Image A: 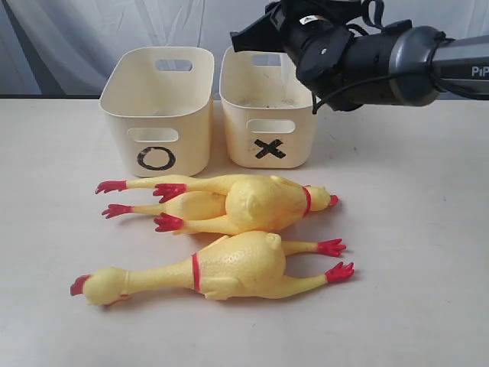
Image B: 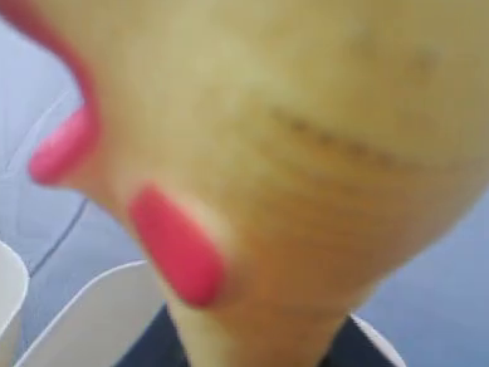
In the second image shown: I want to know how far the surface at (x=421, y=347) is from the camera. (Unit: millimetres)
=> 535 mm
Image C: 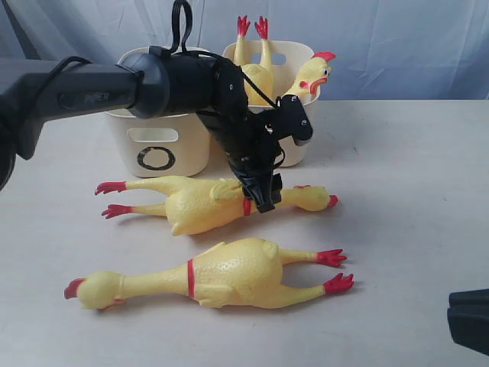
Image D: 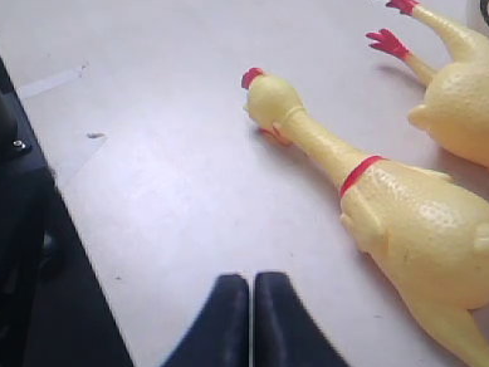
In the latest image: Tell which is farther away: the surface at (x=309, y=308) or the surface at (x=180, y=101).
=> The surface at (x=180, y=101)
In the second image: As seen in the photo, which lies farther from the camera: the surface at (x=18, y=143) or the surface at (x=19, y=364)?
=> The surface at (x=18, y=143)
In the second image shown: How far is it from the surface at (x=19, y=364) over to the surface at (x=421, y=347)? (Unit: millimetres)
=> 362 mm
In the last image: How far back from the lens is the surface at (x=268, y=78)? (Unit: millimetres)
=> 537 mm
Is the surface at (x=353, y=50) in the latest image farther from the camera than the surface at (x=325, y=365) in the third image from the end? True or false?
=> True
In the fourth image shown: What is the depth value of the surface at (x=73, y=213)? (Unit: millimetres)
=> 522 mm
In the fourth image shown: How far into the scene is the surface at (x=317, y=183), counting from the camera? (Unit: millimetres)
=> 521 mm
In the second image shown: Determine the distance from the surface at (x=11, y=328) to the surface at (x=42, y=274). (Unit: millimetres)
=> 326 mm
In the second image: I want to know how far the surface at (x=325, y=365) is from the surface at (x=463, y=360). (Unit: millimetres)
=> 493 mm
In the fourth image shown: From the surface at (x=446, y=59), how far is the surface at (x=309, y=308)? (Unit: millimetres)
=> 308 mm
